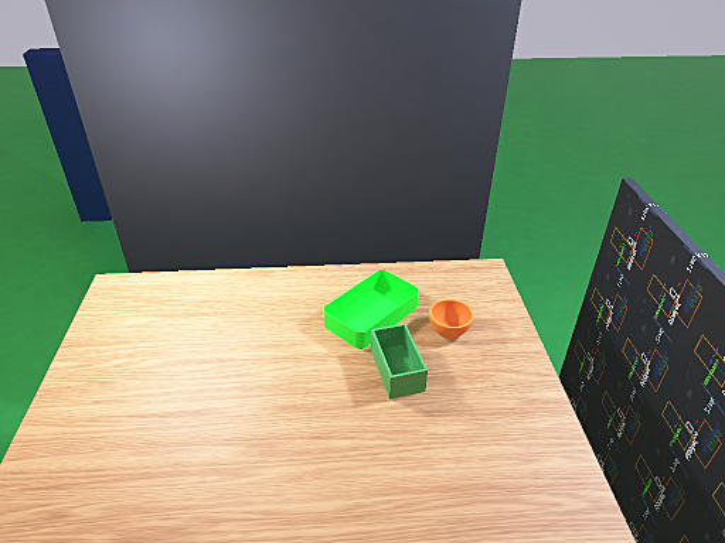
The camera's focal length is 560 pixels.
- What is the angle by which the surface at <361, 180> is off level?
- about 90 degrees
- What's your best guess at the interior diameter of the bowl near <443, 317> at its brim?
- about 2.9 in
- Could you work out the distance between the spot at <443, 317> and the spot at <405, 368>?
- about 6.0 in
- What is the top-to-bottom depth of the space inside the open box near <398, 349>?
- about 1.9 in
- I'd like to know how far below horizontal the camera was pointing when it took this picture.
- about 37 degrees
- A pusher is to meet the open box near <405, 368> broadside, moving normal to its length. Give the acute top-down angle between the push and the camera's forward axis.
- about 75 degrees
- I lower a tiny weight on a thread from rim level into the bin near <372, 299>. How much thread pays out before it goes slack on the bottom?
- about 1.6 in
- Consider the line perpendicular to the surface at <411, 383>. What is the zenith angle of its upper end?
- about 90 degrees
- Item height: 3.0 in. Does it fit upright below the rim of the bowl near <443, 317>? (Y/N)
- N
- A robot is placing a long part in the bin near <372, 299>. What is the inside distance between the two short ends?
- about 6.8 in
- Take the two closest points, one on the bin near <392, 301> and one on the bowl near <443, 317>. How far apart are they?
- about 1.7 in
